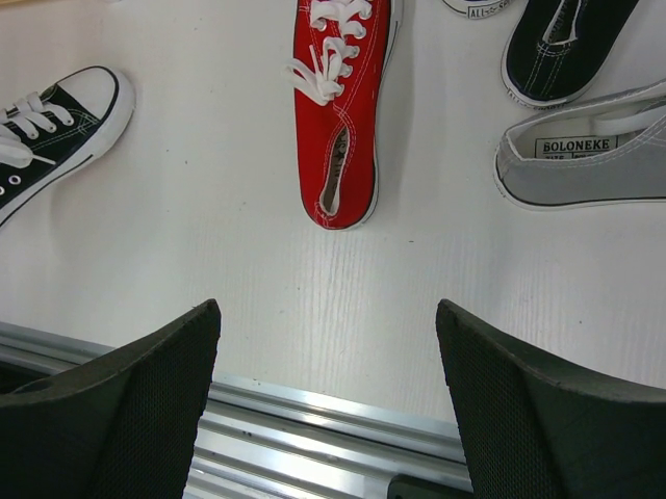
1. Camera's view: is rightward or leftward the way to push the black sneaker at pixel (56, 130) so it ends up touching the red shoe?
rightward
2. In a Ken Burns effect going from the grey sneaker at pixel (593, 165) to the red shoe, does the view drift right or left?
left
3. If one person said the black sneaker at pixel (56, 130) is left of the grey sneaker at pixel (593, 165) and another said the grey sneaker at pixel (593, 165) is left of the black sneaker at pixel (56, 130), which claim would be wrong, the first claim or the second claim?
the second claim
